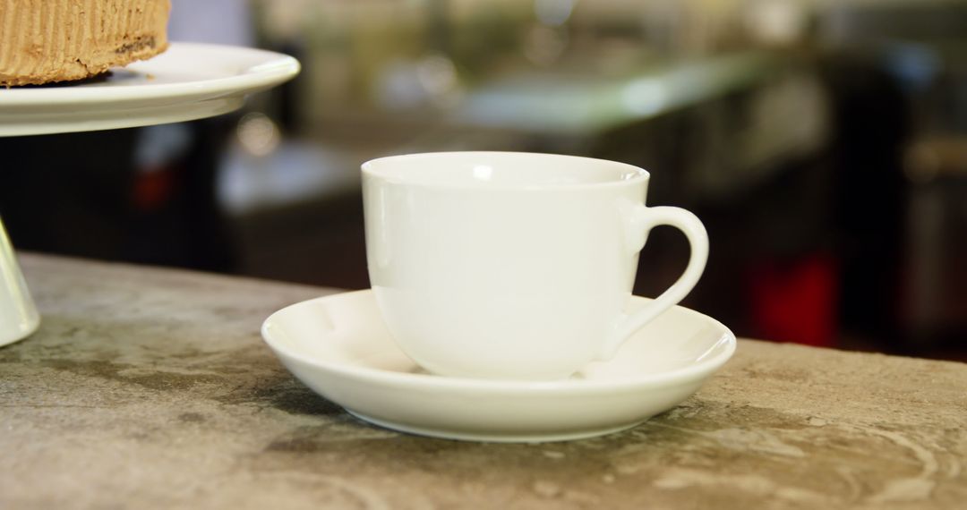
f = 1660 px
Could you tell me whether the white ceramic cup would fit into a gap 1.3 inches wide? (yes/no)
No.
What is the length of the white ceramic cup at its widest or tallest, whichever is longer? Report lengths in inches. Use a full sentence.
Tip to tip, the white ceramic cup measures about 4.2 inches.
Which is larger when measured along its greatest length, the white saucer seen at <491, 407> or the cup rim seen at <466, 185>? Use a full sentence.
In reality, between the white saucer seen at <491, 407> and the cup rim seen at <466, 185>, the bigger object is the white saucer.
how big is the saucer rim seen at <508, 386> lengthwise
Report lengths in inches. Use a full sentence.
The longest visible dimension of the saucer rim seen at <508, 386> is 5.5 inches.
